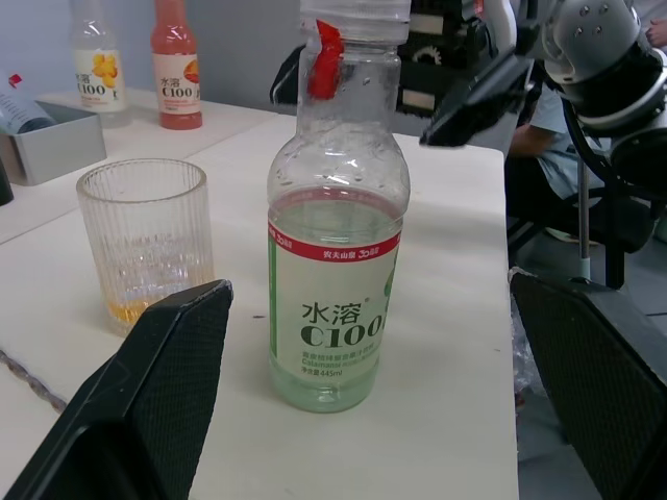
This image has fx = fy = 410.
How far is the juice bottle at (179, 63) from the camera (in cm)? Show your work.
Real size: about 6.0 cm
Edge pixels: (155, 67), (197, 61)
Apparent size = sqrt((197 - 155)^2 + (67 - 61)^2) = 42 px
Distance = focal length * real size / apparent size = 410 * 6.0 / 42 = 58.6 cm
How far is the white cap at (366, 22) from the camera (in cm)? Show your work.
Real size: about 3.8 cm
Edge pixels: (302, 22), (409, 22)
Apparent size = 409 - 302 = 107 px
Distance = focal length * real size / apparent size = 410 * 3.8 / 107 = 14.6 cm
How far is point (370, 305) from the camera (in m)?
0.191
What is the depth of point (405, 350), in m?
0.262
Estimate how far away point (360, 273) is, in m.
0.179
